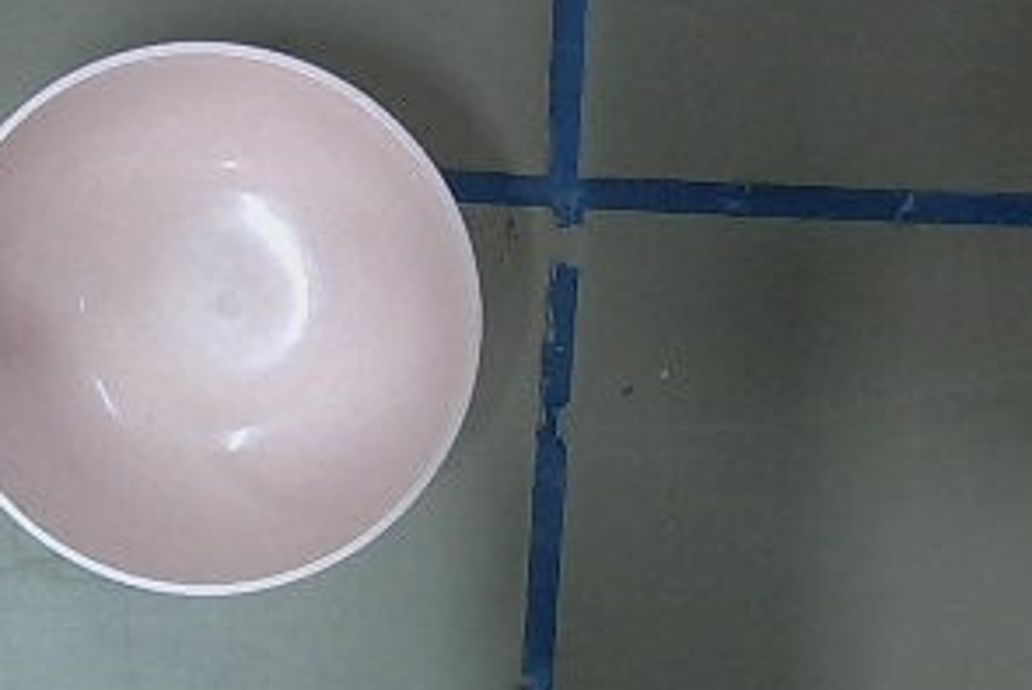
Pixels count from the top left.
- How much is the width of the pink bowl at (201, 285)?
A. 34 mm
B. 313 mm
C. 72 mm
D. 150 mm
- D
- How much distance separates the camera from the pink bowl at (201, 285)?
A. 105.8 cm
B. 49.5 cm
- B
